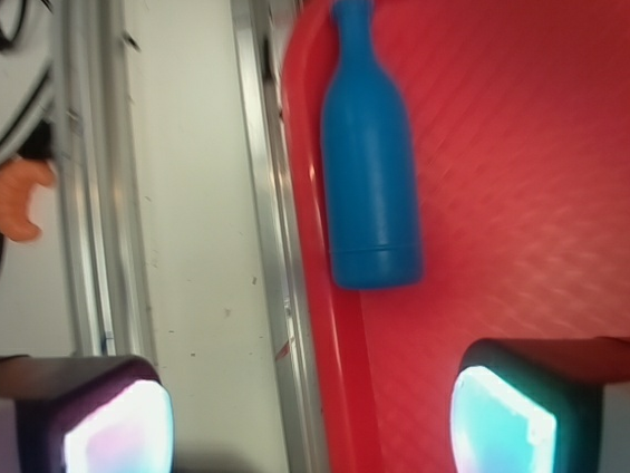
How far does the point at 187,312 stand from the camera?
18.1 centimetres

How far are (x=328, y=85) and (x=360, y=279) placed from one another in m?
0.08

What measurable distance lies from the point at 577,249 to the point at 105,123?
0.745ft

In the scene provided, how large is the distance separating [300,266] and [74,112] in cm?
15.5

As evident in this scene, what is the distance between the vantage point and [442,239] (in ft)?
0.49

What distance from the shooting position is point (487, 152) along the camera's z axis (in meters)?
0.15

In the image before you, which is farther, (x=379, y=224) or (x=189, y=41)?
(x=189, y=41)

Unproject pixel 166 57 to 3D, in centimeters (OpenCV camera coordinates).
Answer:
(-7.6, -9.2, 18.3)

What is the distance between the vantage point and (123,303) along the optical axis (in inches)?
7.29

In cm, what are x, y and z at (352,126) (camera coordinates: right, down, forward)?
(1.4, -4.0, 13.7)

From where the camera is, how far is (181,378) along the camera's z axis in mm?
181

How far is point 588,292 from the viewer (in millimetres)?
138

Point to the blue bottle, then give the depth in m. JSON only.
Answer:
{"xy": [369, 162], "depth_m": 0.135}

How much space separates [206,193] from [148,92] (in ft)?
0.21

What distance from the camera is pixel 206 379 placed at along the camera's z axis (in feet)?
0.58

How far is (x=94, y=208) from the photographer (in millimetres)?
189
